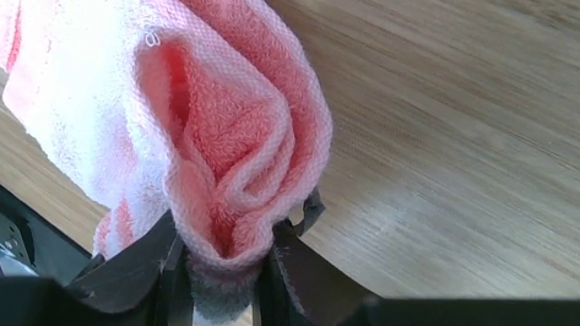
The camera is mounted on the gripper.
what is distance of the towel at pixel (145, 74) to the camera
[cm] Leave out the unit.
12.9
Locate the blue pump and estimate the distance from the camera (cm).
Blue pump not found.
